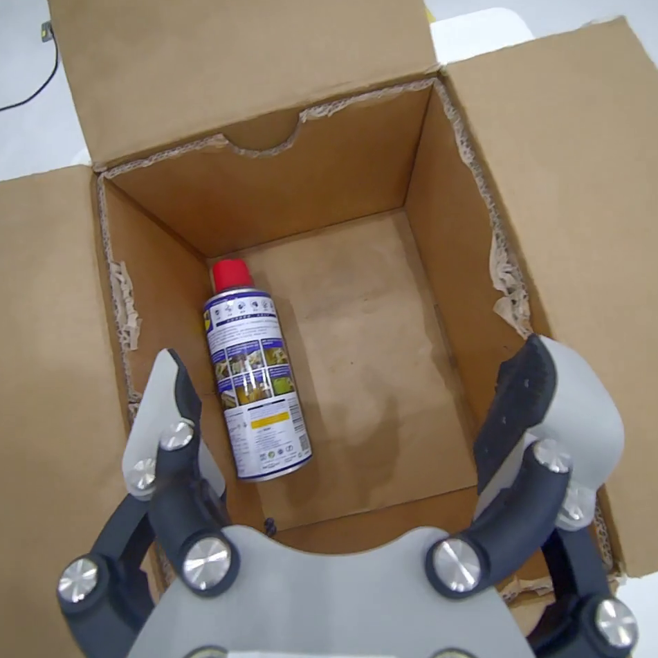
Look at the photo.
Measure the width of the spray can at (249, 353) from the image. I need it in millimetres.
About 62 mm across.
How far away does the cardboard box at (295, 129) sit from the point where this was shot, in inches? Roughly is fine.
Estimated at 9 in.
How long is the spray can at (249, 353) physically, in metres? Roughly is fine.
Approximately 0.19 m.
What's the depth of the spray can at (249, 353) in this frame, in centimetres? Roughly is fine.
Maybe 27 cm.
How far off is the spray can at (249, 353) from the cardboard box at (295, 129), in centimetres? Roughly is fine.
Estimated: 17 cm.
